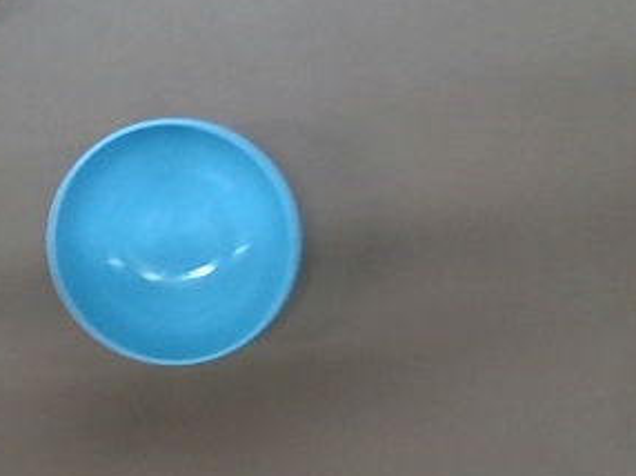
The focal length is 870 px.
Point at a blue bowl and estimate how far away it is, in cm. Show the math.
Location: (172, 230)
Opposite edges: (47, 242), (299, 242)
Apparent span = 299 - 47 = 252 px
Real span: about 13.9 cm
Depth = focal length * real span / apparent span = 870 * 13.9 / 252 = 48.0 cm
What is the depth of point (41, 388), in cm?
54.4
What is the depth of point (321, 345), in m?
0.538
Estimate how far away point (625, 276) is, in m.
0.528
